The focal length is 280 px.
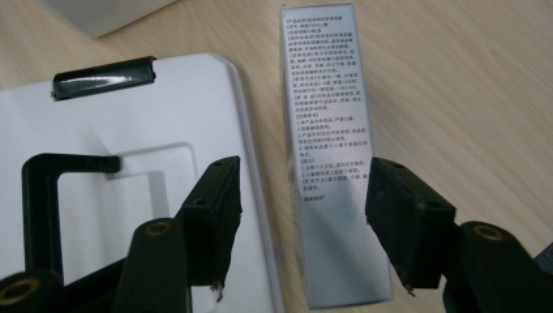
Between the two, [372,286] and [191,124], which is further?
[191,124]

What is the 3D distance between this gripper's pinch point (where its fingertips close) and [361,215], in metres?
0.034

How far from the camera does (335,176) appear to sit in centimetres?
12.2

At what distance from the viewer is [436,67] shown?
0.716 feet

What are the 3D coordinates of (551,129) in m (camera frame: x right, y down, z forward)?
(0.206, -0.020, 0.212)

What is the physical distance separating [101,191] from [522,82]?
1.028ft

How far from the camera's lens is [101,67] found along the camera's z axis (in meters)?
0.190

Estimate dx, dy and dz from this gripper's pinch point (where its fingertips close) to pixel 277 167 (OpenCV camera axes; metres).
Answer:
(-0.008, 0.002, 0.096)

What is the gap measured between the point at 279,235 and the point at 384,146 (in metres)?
0.100

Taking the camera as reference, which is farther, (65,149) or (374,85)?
(374,85)

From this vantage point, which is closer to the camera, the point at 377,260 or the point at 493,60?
the point at 377,260

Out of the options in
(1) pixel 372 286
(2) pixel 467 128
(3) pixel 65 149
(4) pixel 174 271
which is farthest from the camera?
(2) pixel 467 128

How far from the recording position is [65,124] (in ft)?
0.606

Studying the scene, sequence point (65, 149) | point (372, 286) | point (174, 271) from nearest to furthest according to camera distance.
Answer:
1. point (174, 271)
2. point (372, 286)
3. point (65, 149)

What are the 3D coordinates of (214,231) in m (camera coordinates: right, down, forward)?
(-0.015, 0.019, 0.070)

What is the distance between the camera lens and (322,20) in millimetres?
133

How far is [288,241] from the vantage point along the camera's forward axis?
201 mm

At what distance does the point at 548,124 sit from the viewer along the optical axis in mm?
212

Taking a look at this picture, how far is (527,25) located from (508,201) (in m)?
0.141

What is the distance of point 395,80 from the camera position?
0.711 ft

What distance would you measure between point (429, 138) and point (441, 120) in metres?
0.017

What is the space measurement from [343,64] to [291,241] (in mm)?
127

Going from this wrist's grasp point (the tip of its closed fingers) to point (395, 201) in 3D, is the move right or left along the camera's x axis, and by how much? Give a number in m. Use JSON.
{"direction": "right", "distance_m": 0.025}

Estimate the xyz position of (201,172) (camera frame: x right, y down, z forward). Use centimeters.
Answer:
(-4.8, 1.1, 18.1)

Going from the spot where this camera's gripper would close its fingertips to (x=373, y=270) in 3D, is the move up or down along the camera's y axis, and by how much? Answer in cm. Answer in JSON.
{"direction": "down", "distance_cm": 4.1}

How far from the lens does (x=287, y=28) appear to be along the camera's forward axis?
0.132m

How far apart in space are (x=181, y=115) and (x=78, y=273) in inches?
4.59
